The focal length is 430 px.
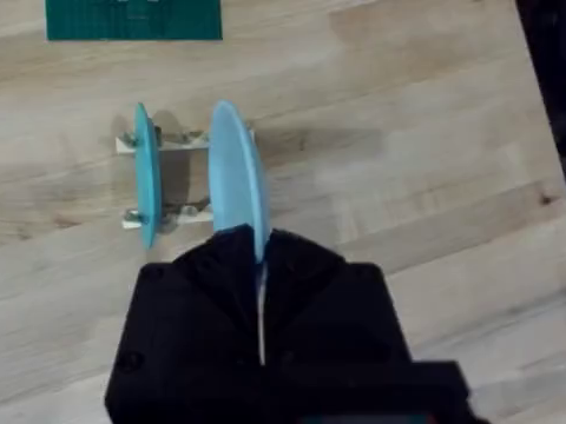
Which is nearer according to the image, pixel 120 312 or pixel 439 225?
pixel 120 312

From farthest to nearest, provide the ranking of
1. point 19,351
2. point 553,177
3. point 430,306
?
1. point 553,177
2. point 430,306
3. point 19,351

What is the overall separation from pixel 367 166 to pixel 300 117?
85mm

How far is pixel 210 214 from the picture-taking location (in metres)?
0.39

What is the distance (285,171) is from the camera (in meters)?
0.43

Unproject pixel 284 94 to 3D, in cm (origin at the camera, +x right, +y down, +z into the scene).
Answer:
(0.1, -11.7, 42.8)

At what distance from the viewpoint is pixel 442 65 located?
465 millimetres

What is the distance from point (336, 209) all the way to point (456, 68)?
0.20 meters

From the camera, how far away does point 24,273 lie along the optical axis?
0.37m

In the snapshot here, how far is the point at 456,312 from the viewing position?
0.46 metres

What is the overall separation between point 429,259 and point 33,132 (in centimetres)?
40.5

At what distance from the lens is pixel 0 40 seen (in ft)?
1.22

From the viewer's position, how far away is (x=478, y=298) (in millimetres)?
469

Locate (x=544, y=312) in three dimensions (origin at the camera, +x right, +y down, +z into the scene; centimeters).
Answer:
(28.1, 10.9, 48.5)

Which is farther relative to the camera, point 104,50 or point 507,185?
point 507,185

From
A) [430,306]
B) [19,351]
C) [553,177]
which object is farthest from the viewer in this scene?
[553,177]

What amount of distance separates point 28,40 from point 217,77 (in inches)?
6.85

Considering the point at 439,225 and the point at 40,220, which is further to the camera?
the point at 439,225

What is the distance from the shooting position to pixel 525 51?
486mm

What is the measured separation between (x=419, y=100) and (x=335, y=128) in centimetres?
9.7

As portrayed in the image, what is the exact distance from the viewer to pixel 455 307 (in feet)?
1.52

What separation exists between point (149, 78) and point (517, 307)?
448 millimetres

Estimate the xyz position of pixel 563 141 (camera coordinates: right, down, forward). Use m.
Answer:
(0.934, -0.236, 1.499)
